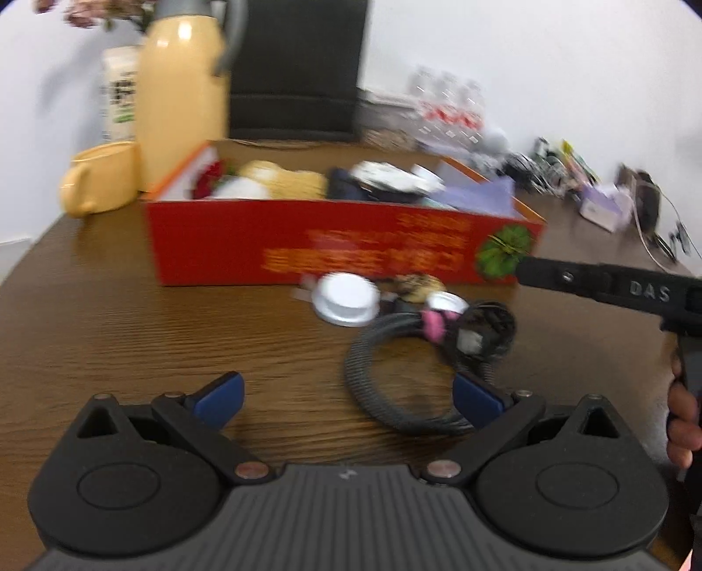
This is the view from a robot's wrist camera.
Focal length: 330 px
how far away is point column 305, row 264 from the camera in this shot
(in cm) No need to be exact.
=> Around 24cm
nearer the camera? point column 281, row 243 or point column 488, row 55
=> Point column 281, row 243
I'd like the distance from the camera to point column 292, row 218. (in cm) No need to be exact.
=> Around 21cm
